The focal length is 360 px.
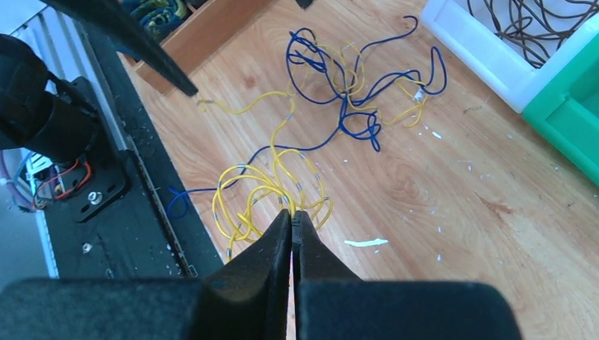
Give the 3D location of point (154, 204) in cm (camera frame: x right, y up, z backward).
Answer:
(-14.9, -3.6, -36.7)

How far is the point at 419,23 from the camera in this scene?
33.9cm

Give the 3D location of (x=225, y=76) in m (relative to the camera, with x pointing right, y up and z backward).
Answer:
(-0.082, 0.103, -0.395)

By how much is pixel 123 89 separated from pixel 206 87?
0.142m

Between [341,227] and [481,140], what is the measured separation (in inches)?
5.20

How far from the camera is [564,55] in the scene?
218 mm

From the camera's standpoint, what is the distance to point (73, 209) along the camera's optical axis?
0.383m

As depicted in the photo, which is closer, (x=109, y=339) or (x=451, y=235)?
(x=109, y=339)

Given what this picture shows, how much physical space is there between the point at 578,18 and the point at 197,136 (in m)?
0.358

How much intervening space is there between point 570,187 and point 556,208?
0.019m

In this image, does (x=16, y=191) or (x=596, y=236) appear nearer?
(x=596, y=236)

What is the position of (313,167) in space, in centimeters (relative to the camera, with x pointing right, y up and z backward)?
(1.3, 0.2, -31.8)

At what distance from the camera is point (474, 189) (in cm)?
26.7

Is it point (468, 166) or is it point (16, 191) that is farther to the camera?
point (16, 191)

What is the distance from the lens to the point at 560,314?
0.727 feet

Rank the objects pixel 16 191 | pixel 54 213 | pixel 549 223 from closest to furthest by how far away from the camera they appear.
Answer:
pixel 549 223 → pixel 54 213 → pixel 16 191

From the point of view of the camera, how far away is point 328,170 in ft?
1.024

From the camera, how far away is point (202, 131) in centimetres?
37.6

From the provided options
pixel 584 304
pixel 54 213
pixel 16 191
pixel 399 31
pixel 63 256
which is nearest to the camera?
pixel 584 304

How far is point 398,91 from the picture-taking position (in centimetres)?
31.9

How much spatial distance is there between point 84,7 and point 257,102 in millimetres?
267

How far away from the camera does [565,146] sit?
0.228 m
